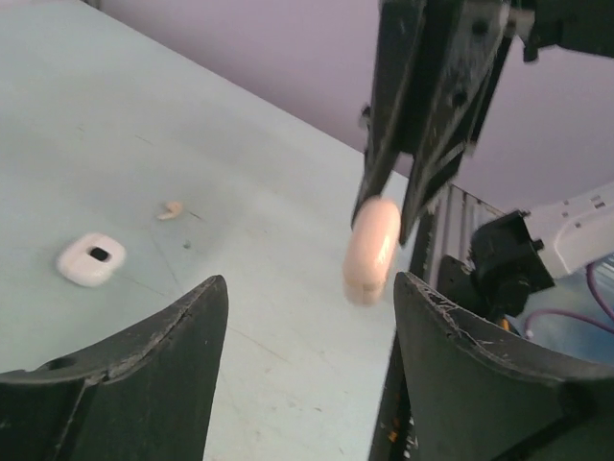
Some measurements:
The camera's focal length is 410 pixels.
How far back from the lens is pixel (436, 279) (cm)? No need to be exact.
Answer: 56 centimetres
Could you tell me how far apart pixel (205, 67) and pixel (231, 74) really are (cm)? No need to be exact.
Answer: 5 centimetres
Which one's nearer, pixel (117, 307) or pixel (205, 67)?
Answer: pixel (117, 307)
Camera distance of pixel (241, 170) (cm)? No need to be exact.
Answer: 57 centimetres
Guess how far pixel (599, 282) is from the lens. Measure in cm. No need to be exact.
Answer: 71 centimetres
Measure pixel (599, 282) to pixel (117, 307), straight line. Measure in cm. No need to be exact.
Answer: 76 centimetres
